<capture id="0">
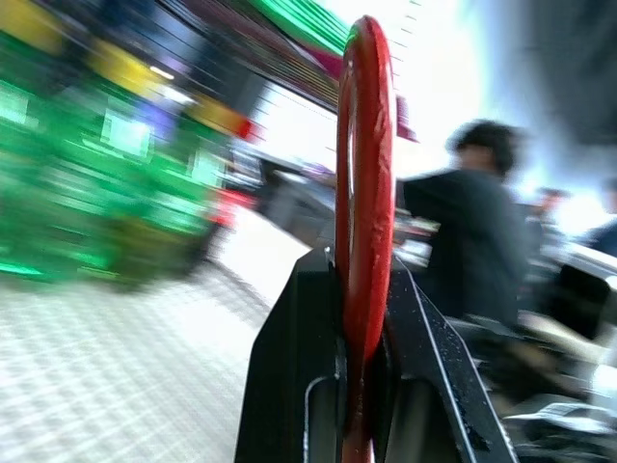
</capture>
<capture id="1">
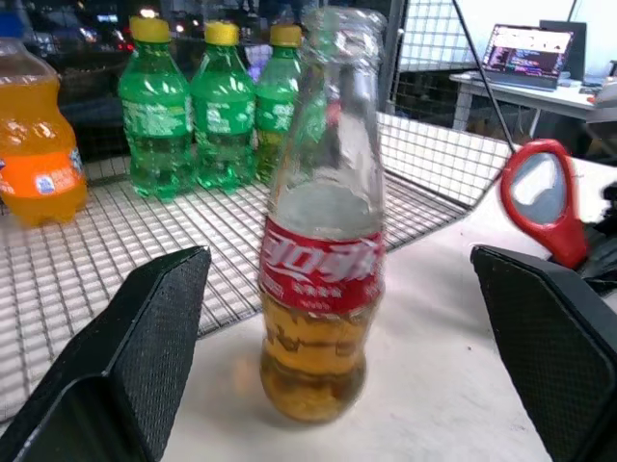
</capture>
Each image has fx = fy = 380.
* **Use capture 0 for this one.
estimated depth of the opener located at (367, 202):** 5.9 cm
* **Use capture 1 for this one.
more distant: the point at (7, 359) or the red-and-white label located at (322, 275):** the point at (7, 359)
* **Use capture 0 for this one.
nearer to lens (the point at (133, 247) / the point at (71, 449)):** the point at (71, 449)
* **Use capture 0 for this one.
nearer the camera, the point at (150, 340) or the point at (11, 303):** the point at (11, 303)
